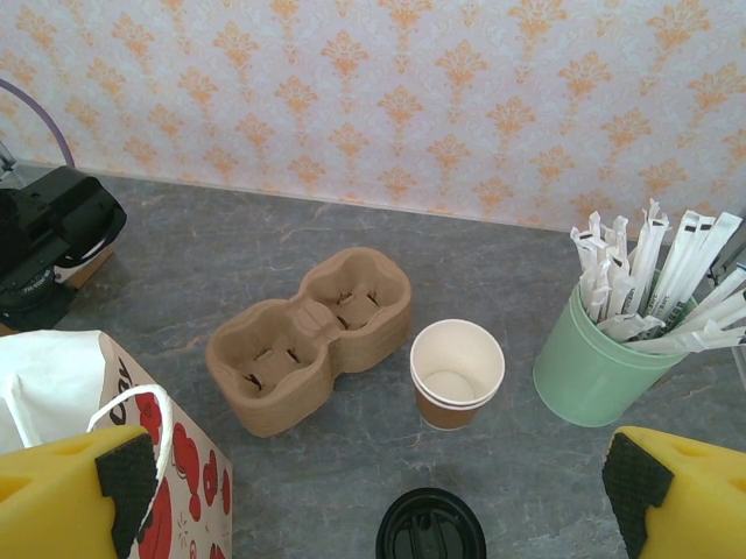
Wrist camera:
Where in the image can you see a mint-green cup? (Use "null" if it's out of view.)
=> 595,367
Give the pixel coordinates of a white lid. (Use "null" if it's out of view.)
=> null
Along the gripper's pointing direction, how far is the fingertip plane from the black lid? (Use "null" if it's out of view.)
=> 18.7 centimeters
